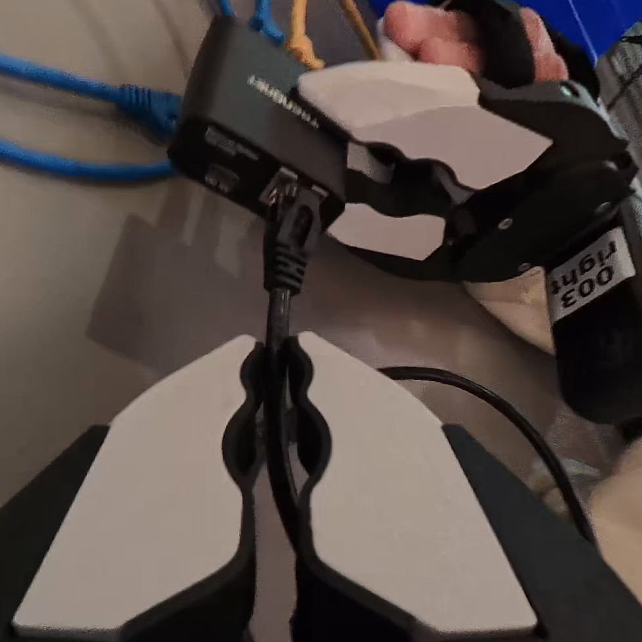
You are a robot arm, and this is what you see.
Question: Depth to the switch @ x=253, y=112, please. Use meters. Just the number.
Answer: 0.154

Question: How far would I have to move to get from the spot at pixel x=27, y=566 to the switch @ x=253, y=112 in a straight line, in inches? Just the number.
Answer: 5.1

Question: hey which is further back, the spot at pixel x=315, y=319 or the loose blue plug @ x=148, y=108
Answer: spot at pixel x=315, y=319

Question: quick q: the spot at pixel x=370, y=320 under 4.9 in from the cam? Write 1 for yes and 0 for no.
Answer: 0

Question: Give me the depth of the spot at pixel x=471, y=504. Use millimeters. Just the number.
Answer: 78

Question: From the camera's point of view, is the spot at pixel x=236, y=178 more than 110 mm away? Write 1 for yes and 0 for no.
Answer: 1

